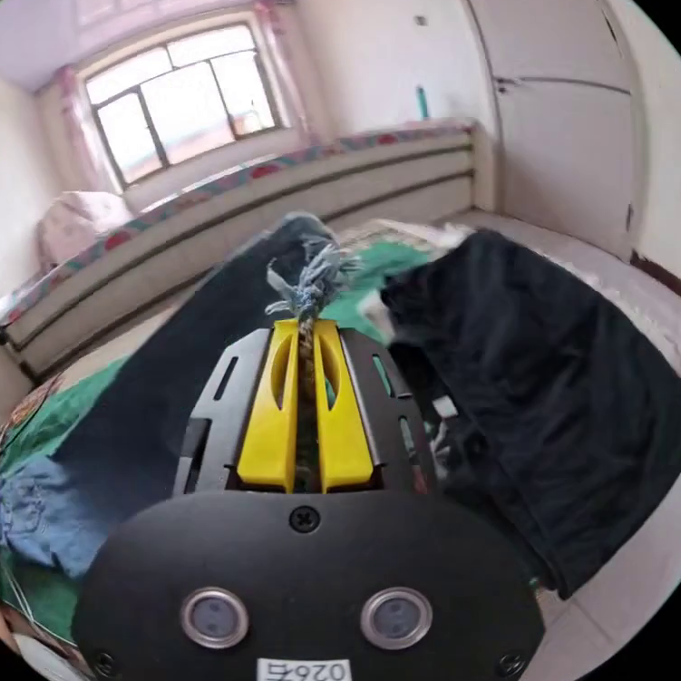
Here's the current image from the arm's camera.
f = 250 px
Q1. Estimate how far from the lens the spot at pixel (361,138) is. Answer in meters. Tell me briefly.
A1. About 1.43m from the camera.

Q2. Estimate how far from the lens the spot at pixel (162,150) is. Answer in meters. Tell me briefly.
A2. About 2.36m from the camera.

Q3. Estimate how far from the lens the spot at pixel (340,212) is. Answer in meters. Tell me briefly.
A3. About 1.66m from the camera.

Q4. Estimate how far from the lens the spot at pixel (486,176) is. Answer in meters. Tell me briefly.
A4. About 1.92m from the camera.

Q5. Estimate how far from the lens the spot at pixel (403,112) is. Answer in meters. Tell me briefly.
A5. About 2.08m from the camera.

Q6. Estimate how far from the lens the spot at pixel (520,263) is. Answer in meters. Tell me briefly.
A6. About 0.43m from the camera.

